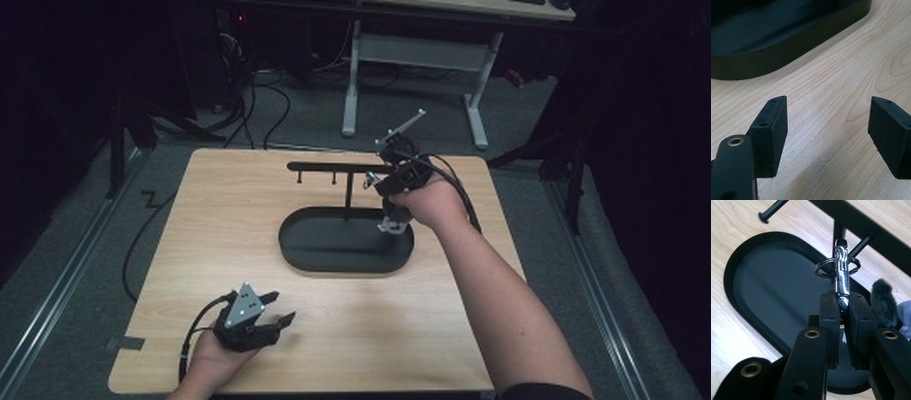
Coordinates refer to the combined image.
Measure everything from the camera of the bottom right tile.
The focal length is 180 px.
Please tell me the depth of the surface at (812,221) as seen from the camera.
A) 0.161 m B) 0.077 m C) 0.702 m D) 0.336 m
Answer: D
How far is the surface at (792,281) from me, looking through this camera?
A) 0.189 m B) 0.071 m C) 0.308 m D) 0.116 m
Answer: C
which one is more distant the surface at (746,217) or the surface at (882,355)
A) the surface at (746,217) B) the surface at (882,355)
Answer: A
Tell me which of the surface at (743,332) and the surface at (902,382) sits nearer to the lens.
A) the surface at (902,382) B) the surface at (743,332)
Answer: A
What's the depth to the surface at (864,210)?
A) 0.335 m B) 0.225 m
Answer: A
What is the distance between the surface at (902,382) and the surface at (882,355), measured point to point? Report lengths in metres.
Answer: 0.015 m
